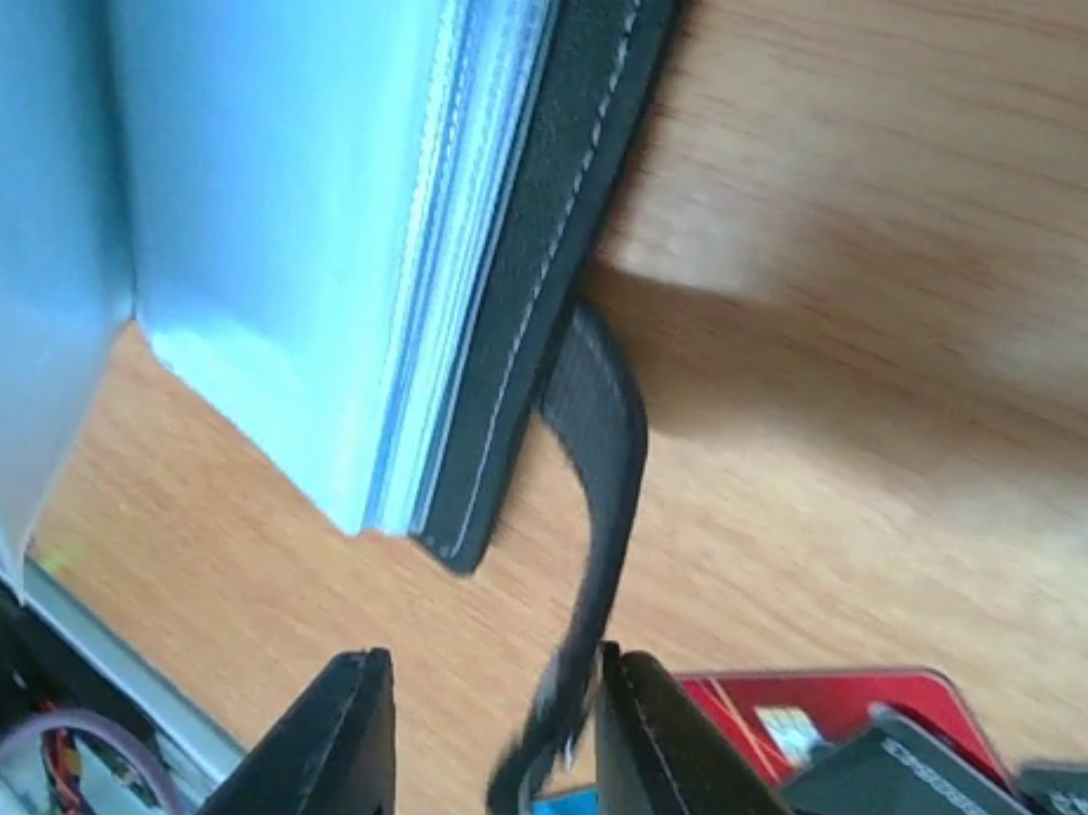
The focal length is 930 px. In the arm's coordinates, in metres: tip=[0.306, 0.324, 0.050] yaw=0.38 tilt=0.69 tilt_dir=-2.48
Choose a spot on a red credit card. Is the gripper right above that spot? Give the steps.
Red credit card: pixel (780, 717)
Where the gripper would land: (648, 531)
Error right in the picture ≈ 0.019 m
Error up in the picture ≈ -0.030 m
Picture right, in the arm's axes = (cos(yaw), sin(yaw)) = (cos(0.38), sin(0.38)) = (0.929, 0.371)
Picture up, in the arm's axes = (-sin(yaw), cos(yaw)) = (-0.371, 0.929)
Move = error right × picture right + error up × picture up = 0.019 × (0.929, 0.371) + (-0.030) × (-0.371, 0.929) = (0.029, -0.021) m
Target = tip + move = (0.306, 0.324) + (0.029, -0.021) = (0.335, 0.303) m
Distance to move = √(0.029² + (-0.021)²) = 0.036 m
Lined up (within 0.02 m)? 0.036 ≥ 0.02, so no
